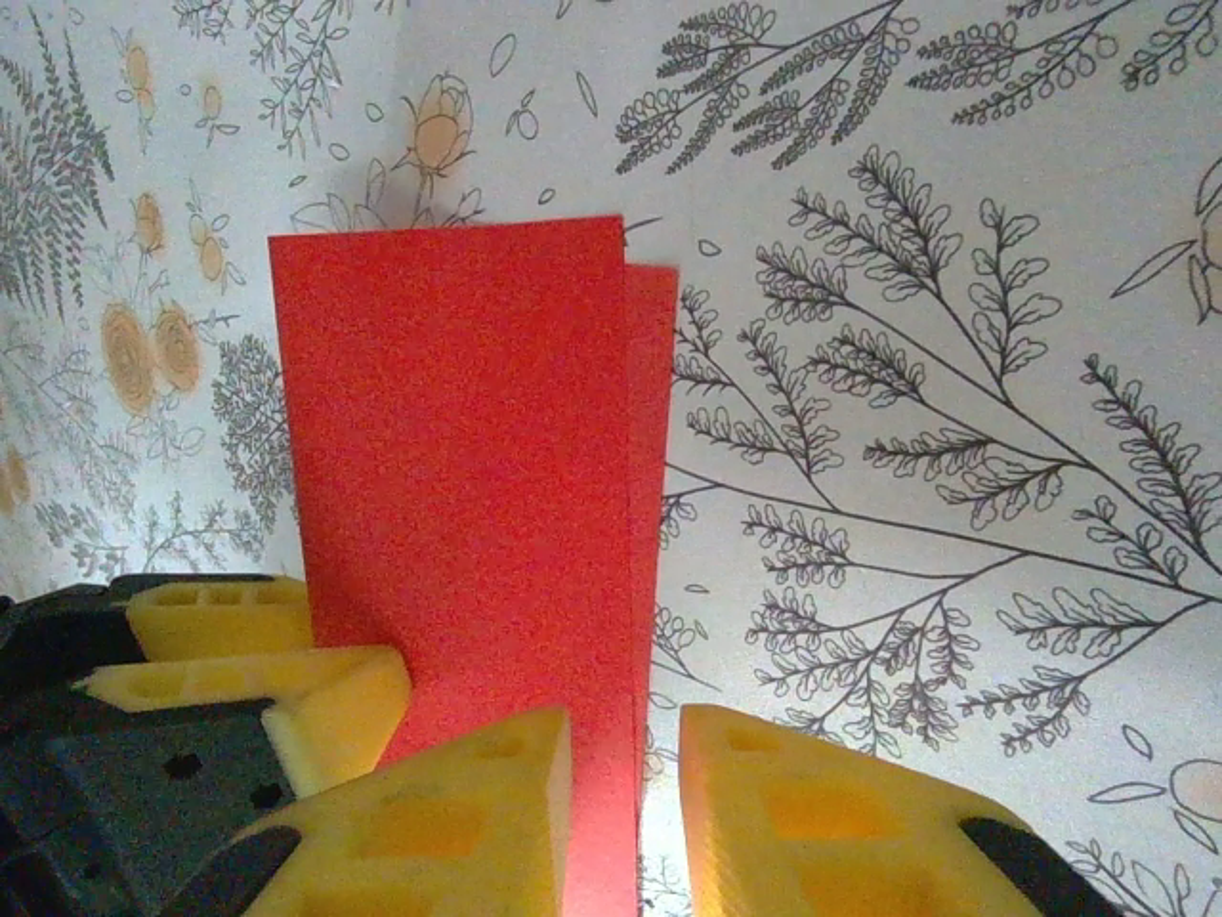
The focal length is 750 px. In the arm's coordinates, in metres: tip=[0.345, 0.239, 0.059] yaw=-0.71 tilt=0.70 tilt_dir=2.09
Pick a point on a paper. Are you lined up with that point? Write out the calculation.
Paper: pixel (459, 421)
Where the gripper would land, going straight down: (785, 618)
Error right in the picture: about -0.069 m
Error up in the picture: about 0.029 m
Picture right, in the arm's axes = (cos(yaw), sin(yaw)) = (cos(-0.71), sin(-0.71)) = (0.758, -0.652)
Picture up, in the arm's axes = (-sin(yaw), cos(yaw)) = (0.652, 0.758)
Move = error right * picture right + error up * picture up = -0.069 * (0.758, -0.652) + 0.029 * (0.652, 0.758) = (-0.033, 0.067) m
New position = tip + move = (0.345, 0.239) + (-0.033, 0.067) = (0.312, 0.306) m
Distance to move = sqrt((-0.033)^2 + 0.067^2) = 0.075 m
Lined up (within 0.02 m)? 0.075 >= 0.02, so no
